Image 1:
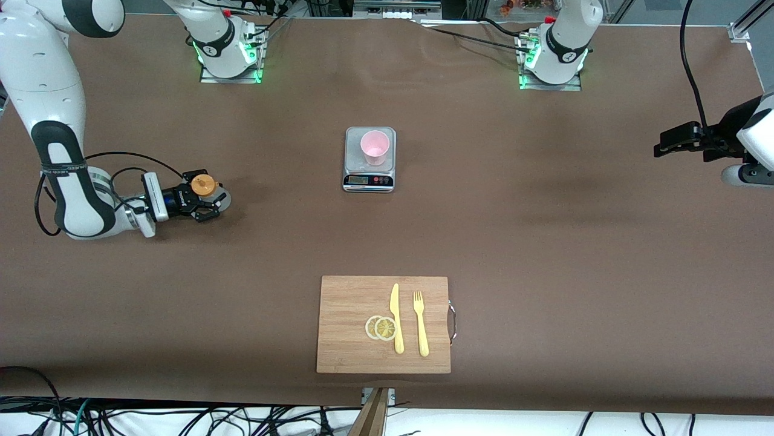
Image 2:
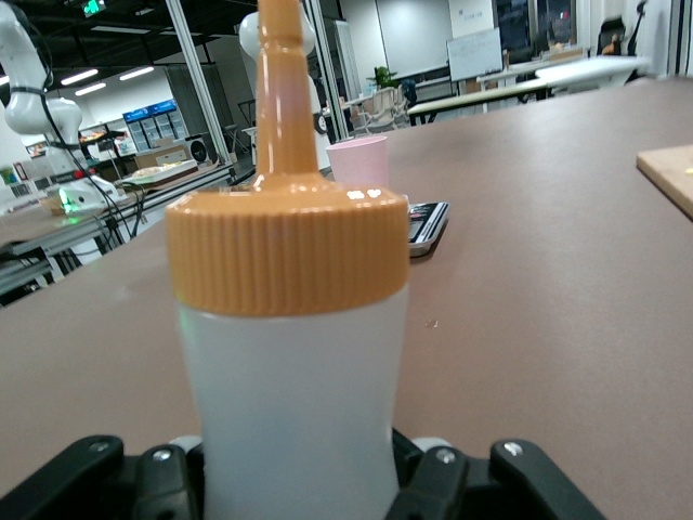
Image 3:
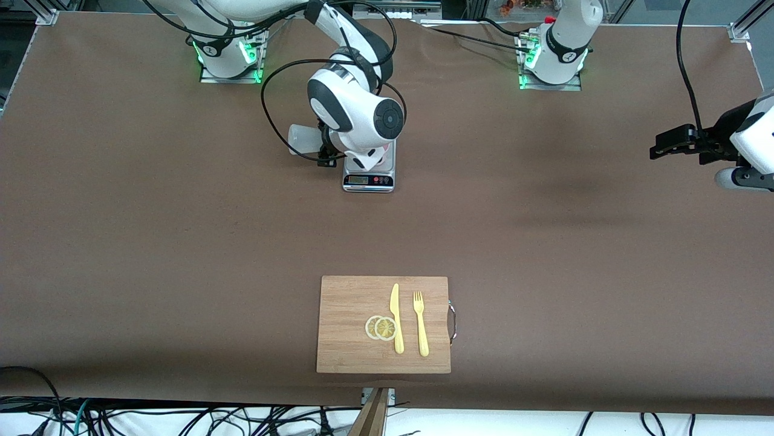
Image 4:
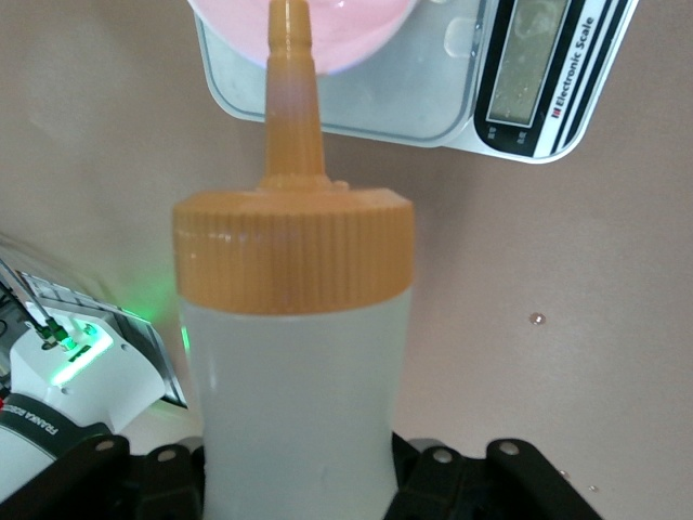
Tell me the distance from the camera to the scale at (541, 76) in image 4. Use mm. 188 millimeters
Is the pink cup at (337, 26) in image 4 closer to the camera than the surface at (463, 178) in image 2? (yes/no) yes
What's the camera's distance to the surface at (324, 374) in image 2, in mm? 91 millimeters
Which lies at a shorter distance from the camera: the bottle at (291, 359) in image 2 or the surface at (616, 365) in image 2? the bottle at (291, 359) in image 2
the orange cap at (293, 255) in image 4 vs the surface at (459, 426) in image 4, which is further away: the surface at (459, 426) in image 4
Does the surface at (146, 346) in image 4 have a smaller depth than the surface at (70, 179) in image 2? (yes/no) yes
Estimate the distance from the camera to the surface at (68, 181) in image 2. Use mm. 1510 millimeters
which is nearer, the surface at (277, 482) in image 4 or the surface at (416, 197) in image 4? the surface at (277, 482) in image 4
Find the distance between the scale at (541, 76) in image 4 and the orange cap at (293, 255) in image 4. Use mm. 175 millimeters
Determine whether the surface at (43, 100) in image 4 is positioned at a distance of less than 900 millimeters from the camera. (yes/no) yes
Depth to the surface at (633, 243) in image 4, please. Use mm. 238 millimeters
